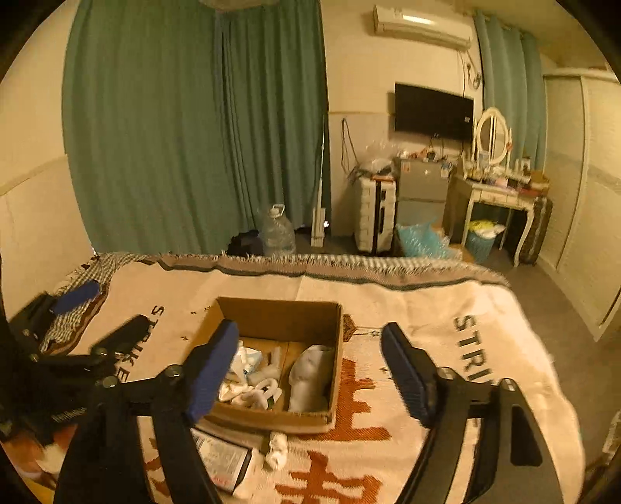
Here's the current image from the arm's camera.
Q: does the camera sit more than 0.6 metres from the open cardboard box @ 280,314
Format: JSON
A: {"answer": false}
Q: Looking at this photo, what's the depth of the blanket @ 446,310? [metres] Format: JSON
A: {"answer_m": 0.44}
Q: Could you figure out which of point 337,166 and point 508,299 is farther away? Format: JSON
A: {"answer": "point 337,166"}
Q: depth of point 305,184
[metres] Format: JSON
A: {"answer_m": 2.11}
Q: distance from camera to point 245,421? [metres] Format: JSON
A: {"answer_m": 0.26}
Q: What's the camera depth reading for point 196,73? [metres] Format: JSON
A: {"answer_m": 1.24}
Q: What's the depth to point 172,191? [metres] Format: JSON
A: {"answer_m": 1.29}
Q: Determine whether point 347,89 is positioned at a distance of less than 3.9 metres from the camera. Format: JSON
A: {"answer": true}
